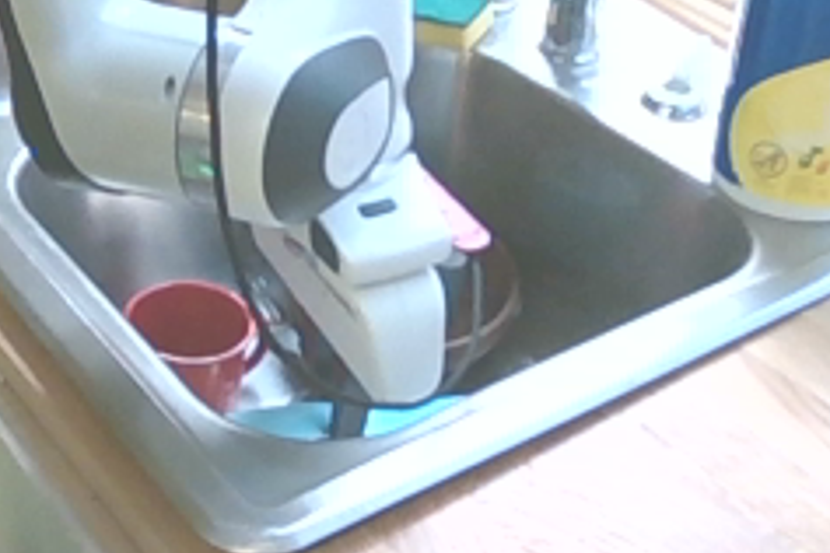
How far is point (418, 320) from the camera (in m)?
0.739
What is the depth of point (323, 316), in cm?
81.5
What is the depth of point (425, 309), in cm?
73.9
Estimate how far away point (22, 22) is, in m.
0.654
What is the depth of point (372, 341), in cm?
73.6
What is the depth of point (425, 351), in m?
0.749
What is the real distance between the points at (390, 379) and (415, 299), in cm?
4.7
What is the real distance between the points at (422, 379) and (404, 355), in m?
0.022
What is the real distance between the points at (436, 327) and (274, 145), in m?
0.166
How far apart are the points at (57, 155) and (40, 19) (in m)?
0.076
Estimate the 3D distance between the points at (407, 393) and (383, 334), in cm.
4.4
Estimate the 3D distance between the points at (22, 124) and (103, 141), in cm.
5.0
